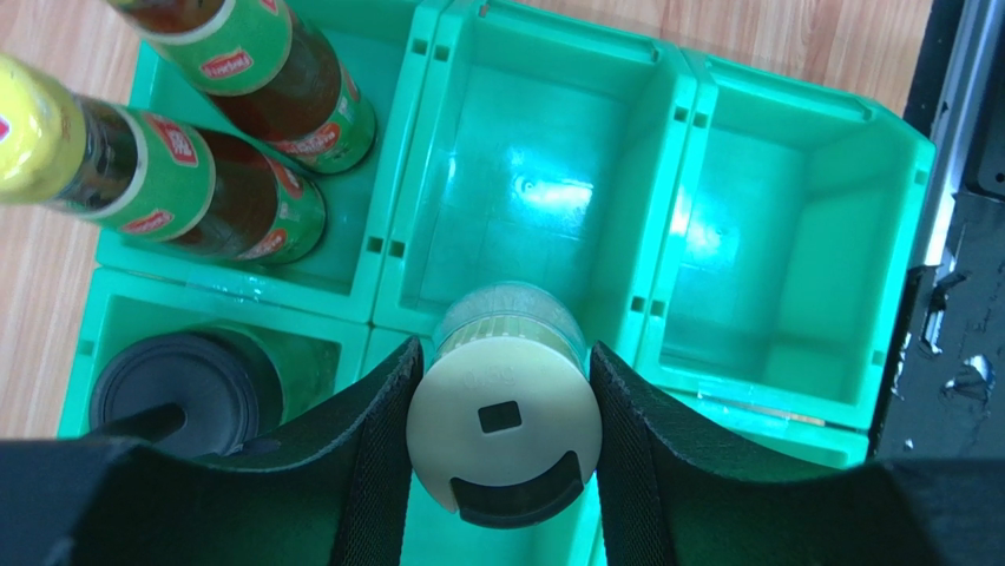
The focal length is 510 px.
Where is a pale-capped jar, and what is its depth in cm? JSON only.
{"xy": [505, 439], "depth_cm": 11.4}
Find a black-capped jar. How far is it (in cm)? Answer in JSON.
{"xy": [177, 383], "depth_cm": 18.7}
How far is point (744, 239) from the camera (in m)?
0.315
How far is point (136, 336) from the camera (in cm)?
22.4
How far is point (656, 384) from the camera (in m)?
0.235
